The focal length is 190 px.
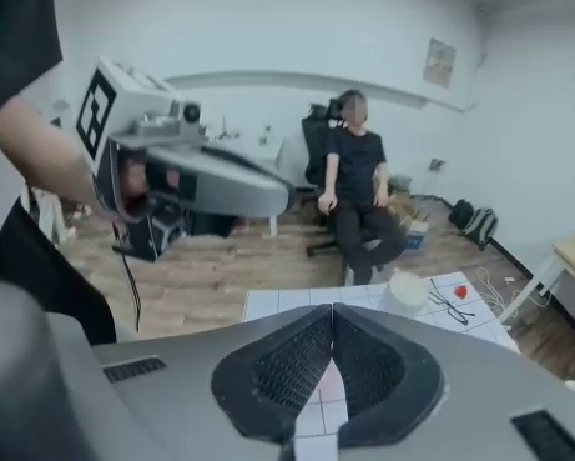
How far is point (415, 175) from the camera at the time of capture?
2.276 m

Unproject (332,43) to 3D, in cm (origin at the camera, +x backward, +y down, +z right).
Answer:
(-140.0, -195.3, 36.0)

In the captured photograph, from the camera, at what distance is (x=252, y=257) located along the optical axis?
64.55 inches

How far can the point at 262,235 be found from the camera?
1872mm

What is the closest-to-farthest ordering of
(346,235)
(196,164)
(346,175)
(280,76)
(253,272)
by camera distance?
1. (196,164)
2. (346,235)
3. (346,175)
4. (253,272)
5. (280,76)

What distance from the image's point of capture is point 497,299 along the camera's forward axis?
0.961 m

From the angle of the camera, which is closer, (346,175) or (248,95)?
(346,175)

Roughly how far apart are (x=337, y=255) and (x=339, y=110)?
3.867ft

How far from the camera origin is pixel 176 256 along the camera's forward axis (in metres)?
1.654

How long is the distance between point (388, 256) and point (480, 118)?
2421mm

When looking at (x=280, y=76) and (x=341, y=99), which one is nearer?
(x=341, y=99)

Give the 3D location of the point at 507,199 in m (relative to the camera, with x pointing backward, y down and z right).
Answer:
(-1.216, -0.300, 2.427)

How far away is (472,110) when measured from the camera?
1459 mm

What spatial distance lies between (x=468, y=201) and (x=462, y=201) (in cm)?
12.2

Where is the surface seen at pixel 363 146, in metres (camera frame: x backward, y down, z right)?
(-1.201, -0.606, 0.532)

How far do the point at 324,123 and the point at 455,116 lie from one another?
1995 millimetres

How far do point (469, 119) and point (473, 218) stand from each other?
4.628 ft

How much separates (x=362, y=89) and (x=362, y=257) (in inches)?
76.50

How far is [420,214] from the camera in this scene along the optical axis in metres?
1.525

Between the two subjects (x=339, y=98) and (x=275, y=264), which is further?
(x=275, y=264)

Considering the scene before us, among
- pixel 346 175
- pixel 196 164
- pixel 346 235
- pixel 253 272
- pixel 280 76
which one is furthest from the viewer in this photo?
pixel 280 76

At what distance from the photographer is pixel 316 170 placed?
1.862 meters

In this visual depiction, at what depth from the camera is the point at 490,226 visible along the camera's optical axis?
4.588 ft
